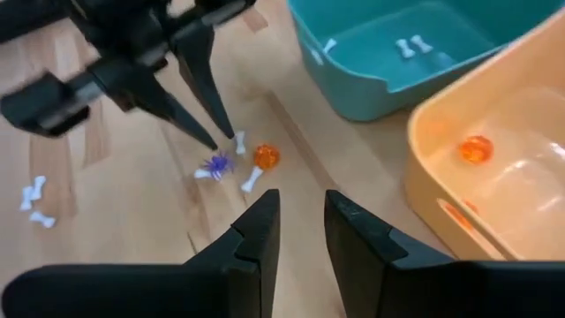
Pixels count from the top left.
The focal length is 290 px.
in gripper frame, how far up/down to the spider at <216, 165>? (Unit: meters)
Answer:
0.047 m down
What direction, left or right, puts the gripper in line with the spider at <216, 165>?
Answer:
Left
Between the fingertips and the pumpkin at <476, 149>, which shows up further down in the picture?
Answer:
The fingertips
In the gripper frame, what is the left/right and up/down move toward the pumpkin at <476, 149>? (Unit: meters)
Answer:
0.150 m right / 0.021 m down
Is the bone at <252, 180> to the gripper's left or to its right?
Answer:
Left
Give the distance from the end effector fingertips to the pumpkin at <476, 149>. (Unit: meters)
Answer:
0.196 m
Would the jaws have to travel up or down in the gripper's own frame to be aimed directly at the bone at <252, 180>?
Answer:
Down
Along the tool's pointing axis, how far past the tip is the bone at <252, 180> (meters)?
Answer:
0.137 m
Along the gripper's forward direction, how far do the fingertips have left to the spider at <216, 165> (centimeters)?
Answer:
15.4 cm
